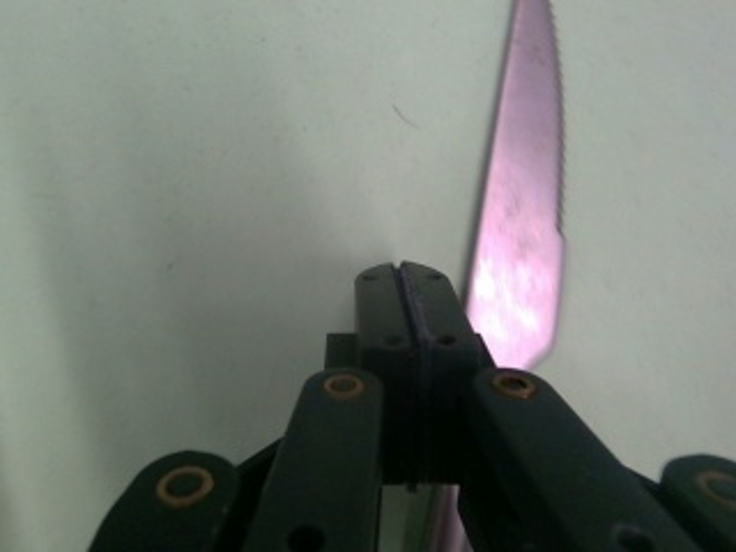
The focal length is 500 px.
**For the log: distance between the knife at [525, 217] and the surface at [366, 67]?**
5.3 cm

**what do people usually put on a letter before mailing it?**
a postage stamp

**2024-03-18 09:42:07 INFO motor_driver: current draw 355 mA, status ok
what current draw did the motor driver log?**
the motor driver logged a current draw of 355 mA.

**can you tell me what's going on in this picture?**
a closed black gripper is reaching in from the bottom of the frame over a pale, plain surface. just to its right there's a knife with a serrated edge, and its shiny blade has a pinkish tint.

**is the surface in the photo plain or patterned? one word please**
plain

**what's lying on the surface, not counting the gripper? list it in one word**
knife

